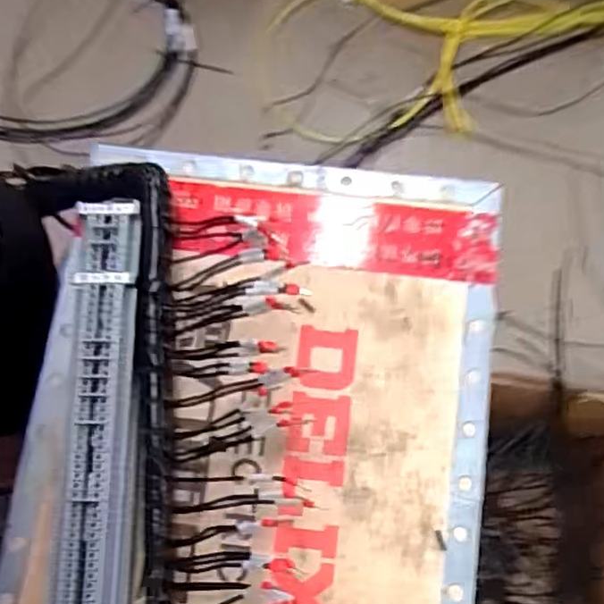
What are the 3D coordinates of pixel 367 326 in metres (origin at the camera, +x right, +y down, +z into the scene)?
(0.048, 0.023, 0.501)

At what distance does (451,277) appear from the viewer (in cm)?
51.7

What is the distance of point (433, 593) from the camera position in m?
0.417

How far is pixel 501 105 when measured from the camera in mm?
1076

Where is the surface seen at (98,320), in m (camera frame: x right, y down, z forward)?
(-0.140, 0.016, 0.456)

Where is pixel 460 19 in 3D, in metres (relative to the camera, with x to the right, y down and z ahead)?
(0.237, -0.407, 1.113)

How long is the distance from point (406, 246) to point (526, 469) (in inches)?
15.63

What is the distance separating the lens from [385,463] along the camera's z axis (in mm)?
454

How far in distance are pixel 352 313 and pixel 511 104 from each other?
0.702 meters

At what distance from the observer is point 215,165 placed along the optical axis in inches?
22.04

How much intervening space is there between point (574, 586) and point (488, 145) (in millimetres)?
647

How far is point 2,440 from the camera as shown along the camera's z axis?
2.438 feet

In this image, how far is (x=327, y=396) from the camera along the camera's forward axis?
477mm

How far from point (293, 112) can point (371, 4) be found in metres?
0.221

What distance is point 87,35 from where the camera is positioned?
1237 millimetres

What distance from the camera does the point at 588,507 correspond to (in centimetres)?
71.9
